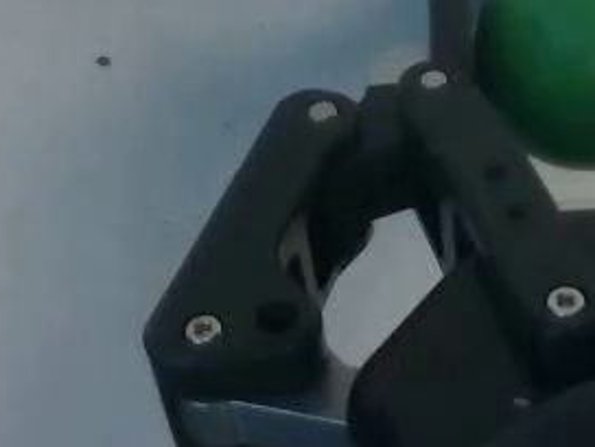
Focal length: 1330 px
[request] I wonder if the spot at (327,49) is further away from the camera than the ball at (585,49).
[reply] yes
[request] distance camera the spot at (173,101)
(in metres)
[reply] 0.285
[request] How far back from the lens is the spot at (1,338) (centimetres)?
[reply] 33.5
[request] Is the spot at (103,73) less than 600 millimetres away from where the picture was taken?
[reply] yes
